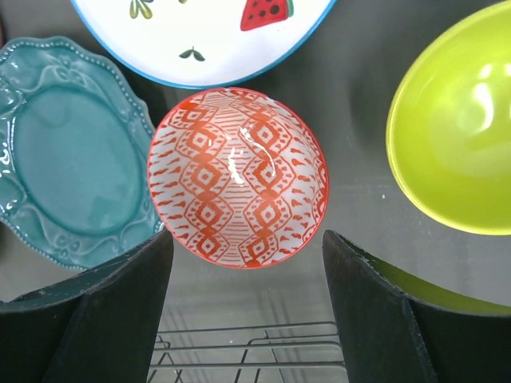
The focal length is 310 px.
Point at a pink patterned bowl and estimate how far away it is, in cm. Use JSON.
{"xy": [236, 167], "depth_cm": 23.9}
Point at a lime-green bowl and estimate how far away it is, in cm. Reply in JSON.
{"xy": [449, 120], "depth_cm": 18.5}
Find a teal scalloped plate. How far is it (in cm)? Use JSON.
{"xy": [77, 131], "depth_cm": 26.7}
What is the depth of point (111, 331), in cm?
8.4
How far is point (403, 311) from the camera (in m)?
0.069
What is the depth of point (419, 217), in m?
0.227
